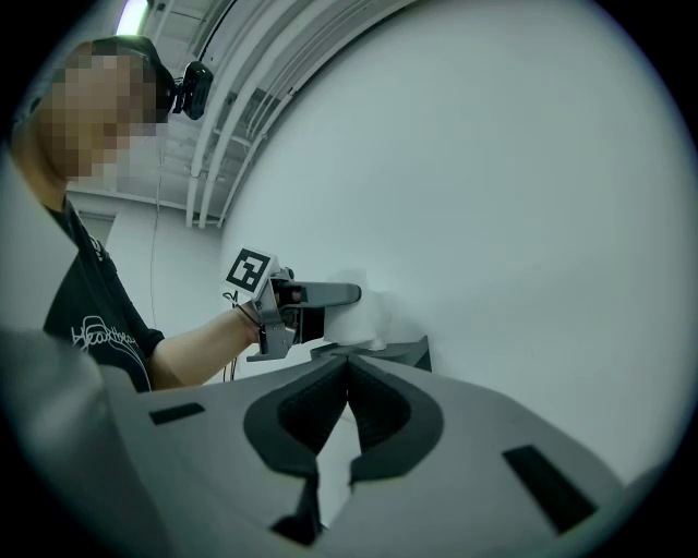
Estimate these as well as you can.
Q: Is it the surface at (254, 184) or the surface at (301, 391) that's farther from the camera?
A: the surface at (254, 184)
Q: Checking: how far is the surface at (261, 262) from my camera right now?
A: around 20.0 cm
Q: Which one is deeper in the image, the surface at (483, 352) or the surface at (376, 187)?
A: the surface at (376, 187)
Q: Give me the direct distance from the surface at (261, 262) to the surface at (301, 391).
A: around 18.3 cm
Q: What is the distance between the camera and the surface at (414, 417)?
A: around 4.2 cm
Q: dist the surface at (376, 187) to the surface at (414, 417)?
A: around 35.4 cm
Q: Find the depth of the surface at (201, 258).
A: around 173.8 cm
